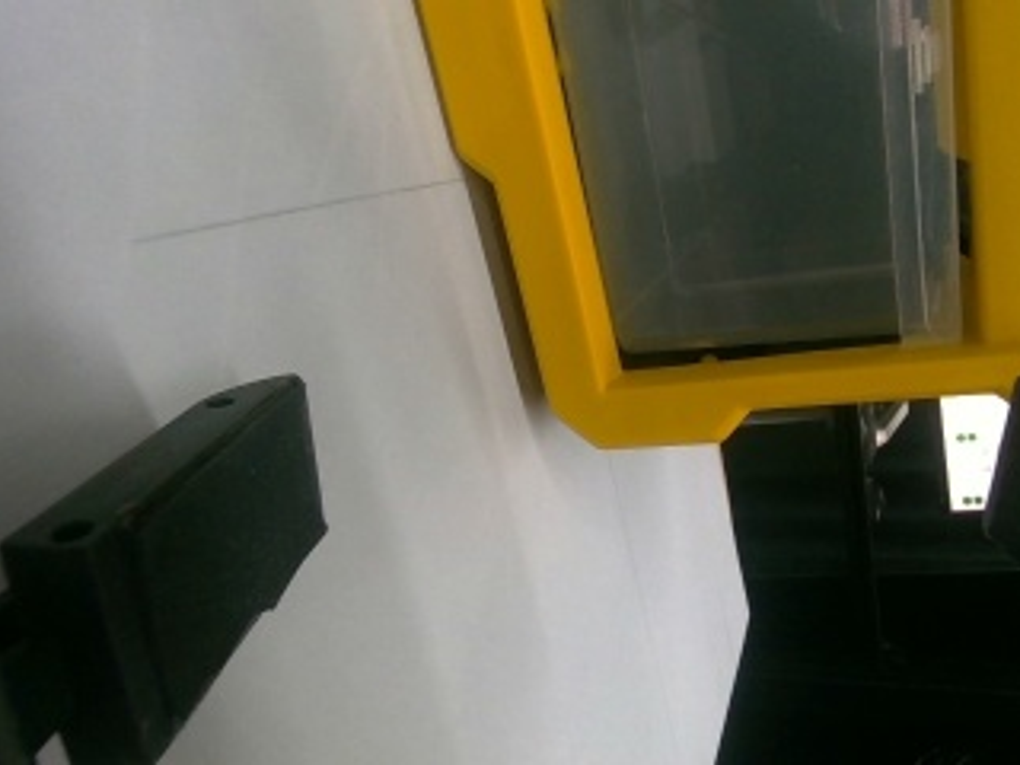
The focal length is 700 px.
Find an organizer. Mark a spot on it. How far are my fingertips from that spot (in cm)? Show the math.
Where the fingertips would meet: pixel (649, 422), depth ~ 11.2 cm
Organizer: pixel (750, 224), depth ~ 15.4 cm
Ahead = object depth - fingertip depth = 15.4 - 11.2 = 4.2 cm
Right of the fingertips ~ 2.6 cm
Down from the fingertips ~ -4.1 cm
Straight-line distance = sqrt(ahead**2 + right**2 + down**2) = sqrt(4.2**2 + 2.6**2 + (-4.1)**2) = 6.4 cm
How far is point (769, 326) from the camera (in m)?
0.160
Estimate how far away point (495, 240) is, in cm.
17.7
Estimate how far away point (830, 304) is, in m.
0.154
